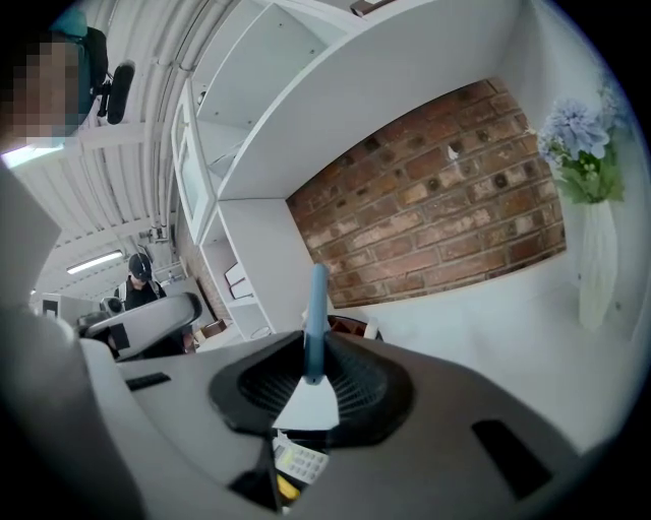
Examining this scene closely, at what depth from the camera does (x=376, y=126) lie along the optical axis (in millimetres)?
274

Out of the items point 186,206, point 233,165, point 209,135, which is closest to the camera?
point 233,165

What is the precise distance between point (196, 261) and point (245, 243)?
2.092 m

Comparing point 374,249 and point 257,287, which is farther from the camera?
point 374,249

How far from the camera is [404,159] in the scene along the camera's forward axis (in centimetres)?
33.0

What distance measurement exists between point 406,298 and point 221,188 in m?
0.585

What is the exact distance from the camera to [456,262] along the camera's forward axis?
33.0 cm

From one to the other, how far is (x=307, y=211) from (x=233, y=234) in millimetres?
298

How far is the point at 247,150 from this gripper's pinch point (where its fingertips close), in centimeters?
28.5

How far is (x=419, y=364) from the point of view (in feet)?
0.185

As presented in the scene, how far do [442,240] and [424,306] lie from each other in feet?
0.591

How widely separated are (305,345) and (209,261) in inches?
21.71

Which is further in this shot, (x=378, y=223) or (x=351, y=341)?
(x=378, y=223)

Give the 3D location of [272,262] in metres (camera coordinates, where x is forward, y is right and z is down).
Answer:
(0.383, -0.115, 0.011)

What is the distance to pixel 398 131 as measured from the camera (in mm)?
310

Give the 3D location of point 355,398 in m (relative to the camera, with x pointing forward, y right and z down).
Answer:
(0.070, 0.022, 0.082)

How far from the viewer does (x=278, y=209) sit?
455 mm

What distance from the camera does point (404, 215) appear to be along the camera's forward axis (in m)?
0.379

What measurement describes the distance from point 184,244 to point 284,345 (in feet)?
9.628

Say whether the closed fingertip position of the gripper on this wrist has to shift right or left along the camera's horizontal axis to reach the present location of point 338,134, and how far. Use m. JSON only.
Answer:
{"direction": "right", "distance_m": 0.051}

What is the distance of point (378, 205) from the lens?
0.409 m

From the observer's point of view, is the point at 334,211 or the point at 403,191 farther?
the point at 334,211

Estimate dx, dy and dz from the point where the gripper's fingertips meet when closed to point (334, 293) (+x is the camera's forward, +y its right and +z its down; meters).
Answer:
(0.494, 0.074, 0.085)

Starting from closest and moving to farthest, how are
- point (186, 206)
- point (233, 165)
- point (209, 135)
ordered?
point (233, 165)
point (209, 135)
point (186, 206)

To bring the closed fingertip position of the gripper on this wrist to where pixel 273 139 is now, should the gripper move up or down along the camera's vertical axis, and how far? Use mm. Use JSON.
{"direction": "up", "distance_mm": 257}

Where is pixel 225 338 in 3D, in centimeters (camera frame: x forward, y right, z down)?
(101.0, -71.0, 62.4)

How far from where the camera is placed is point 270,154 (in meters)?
0.257
